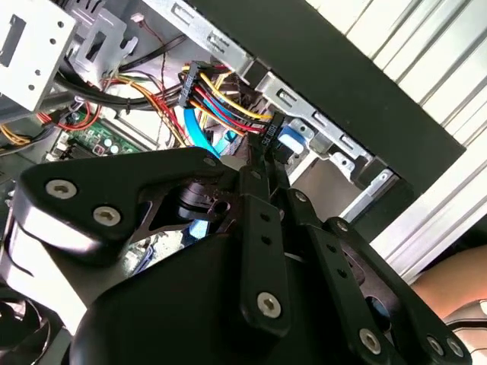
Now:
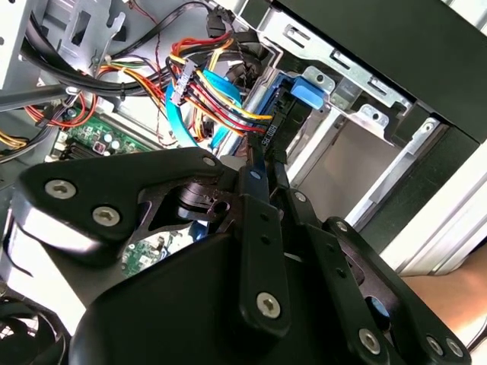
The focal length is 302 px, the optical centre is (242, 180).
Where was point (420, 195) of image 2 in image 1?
[373, 229]
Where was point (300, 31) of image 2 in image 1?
[290, 94]
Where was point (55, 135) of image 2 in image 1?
[57, 134]
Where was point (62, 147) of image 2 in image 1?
[64, 148]
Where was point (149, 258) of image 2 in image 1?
[135, 254]
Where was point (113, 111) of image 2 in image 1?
[115, 117]
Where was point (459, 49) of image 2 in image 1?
[409, 122]
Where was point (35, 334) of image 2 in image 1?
[22, 319]
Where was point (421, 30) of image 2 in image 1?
[382, 105]
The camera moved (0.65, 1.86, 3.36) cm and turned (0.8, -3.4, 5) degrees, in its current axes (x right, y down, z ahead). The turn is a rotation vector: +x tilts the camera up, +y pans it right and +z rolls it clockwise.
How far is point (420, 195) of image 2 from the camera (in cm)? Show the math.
Same point in image 1: (373, 229)
Lens distortion: small
Without the rotation = (373, 229) rotated by (-0.8, 3.4, -5) degrees = (399, 222)
Disparity in y = 222 - 195 = 27 px
Pixels from centre = 222 - 180 = 42 px
Depth = (focal length * move down - pixels from centre * move ahead) / disparity = (302 * 1.86 - 42 * 3.36) / 27 = (561.72 - 141.12) / 27 = 420.6 / 27 = 15.6 cm
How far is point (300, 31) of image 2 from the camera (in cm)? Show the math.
Same point in image 1: (290, 94)
Lens distortion: small
Without the rotation = (290, 94) rotated by (-0.8, 3.4, -5) degrees = (301, 93)
Disparity in y = 93 - 31 = 62 px
Pixels from centre = 93 - 180 = -87 px
Depth = (focal length * move down - pixels from centre * move ahead) / disparity = (302 * 1.86 - (-87) * 3.36) / 62 = (561.72 - (-292.32)) / 62 = 854.04 / 62 = 13.8 cm
